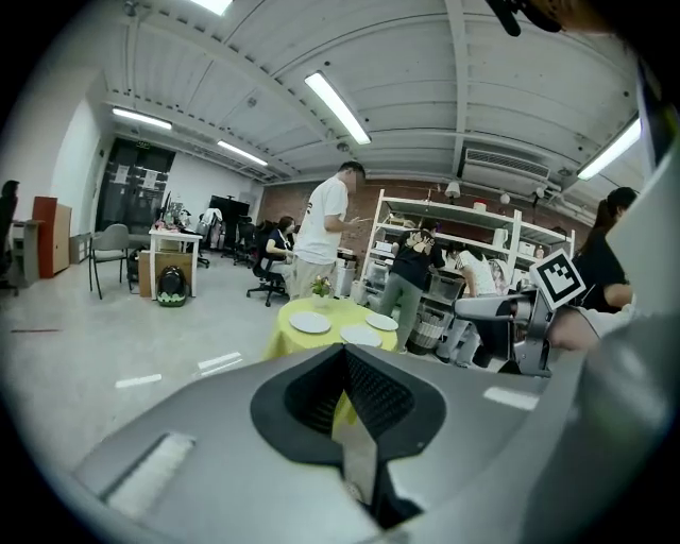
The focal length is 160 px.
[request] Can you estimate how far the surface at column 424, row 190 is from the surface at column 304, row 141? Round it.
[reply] approximately 2.5 m
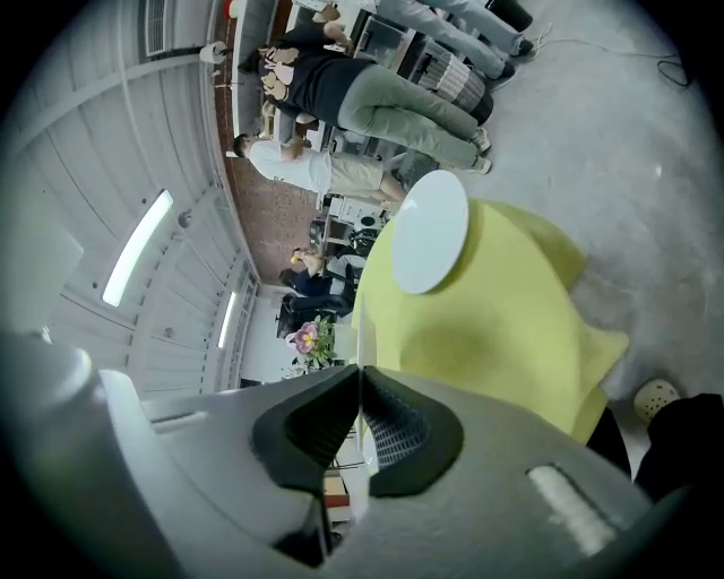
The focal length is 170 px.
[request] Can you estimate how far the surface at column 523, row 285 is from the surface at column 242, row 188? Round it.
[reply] approximately 3.4 m
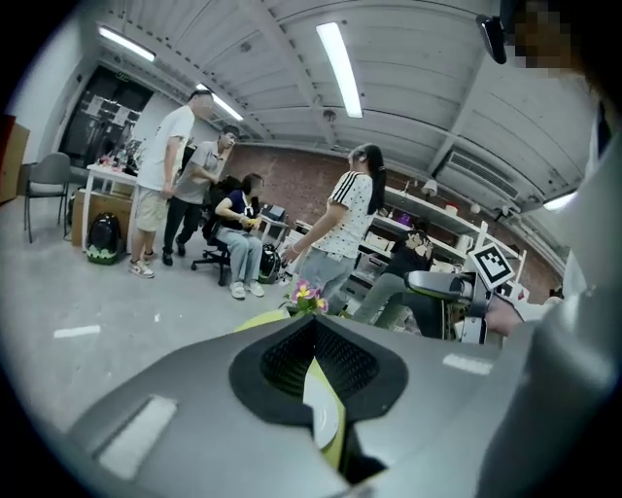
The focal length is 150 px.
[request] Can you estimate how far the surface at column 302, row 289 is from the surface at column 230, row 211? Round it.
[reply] approximately 1.3 m
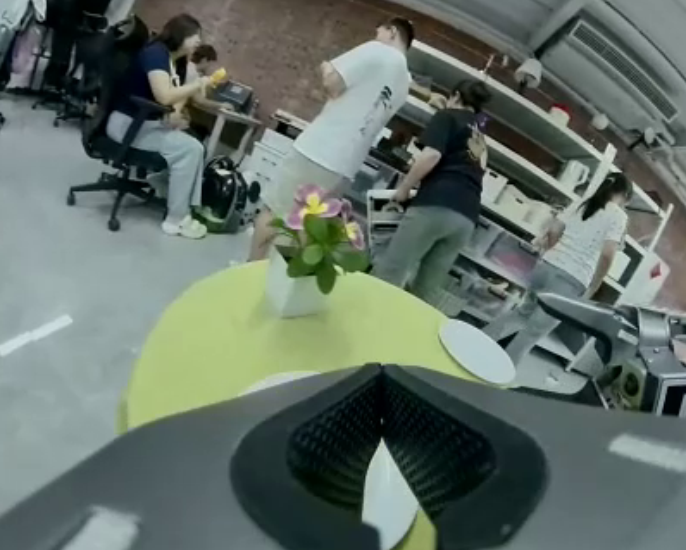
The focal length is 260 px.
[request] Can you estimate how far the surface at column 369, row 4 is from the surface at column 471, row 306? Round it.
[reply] approximately 3.1 m
